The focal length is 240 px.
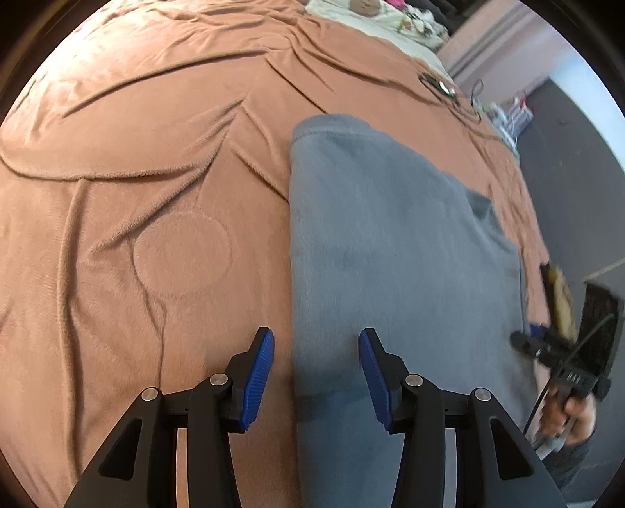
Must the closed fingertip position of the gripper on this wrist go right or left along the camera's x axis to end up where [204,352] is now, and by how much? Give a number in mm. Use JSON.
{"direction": "left", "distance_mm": 52}

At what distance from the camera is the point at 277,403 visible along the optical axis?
0.107m

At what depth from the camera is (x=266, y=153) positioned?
15.6 centimetres

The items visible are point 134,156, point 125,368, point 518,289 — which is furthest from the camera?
point 518,289

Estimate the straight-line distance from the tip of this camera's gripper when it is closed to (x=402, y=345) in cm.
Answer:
5.5

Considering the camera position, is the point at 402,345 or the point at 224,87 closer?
the point at 402,345

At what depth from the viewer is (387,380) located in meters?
0.075

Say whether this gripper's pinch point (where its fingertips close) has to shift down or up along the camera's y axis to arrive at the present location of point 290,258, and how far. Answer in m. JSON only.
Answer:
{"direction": "up", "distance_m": 0.041}

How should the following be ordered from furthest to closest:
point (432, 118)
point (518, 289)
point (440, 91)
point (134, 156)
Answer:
point (440, 91) → point (432, 118) → point (518, 289) → point (134, 156)

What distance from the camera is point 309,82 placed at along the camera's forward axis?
224 millimetres

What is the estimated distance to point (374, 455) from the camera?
0.104 metres

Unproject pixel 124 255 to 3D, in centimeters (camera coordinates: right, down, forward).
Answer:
(-9.9, -0.8, 9.8)

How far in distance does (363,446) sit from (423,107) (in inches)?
19.02

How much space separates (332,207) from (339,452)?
0.136 metres

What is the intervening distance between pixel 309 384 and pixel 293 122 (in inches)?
7.93

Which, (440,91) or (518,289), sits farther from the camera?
(440,91)

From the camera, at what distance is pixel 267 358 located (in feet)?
0.319

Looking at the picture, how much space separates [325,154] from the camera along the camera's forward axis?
0.143 metres

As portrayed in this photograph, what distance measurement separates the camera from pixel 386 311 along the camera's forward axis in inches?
5.27

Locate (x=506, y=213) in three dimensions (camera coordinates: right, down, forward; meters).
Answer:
(0.364, -0.109, 0.337)

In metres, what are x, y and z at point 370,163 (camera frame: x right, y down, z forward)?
(0.040, -0.076, 0.154)

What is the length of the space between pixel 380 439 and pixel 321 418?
40 millimetres

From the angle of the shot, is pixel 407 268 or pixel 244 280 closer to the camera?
pixel 244 280

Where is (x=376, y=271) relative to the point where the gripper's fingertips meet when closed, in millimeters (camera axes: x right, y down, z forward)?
(37, -34, 7)

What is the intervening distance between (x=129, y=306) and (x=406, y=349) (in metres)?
0.156

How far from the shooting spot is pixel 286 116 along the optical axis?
0.604 ft

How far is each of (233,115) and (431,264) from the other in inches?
7.75
